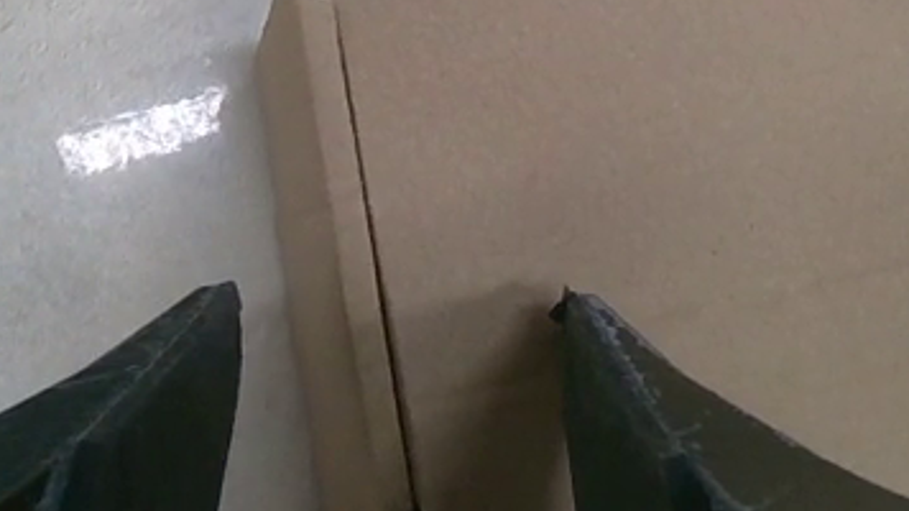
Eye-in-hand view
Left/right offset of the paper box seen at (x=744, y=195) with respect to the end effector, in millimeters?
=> 56 to the right
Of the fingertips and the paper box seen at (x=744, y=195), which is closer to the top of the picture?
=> the paper box seen at (x=744, y=195)
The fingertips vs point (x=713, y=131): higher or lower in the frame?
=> lower
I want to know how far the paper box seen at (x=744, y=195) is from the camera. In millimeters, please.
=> 163
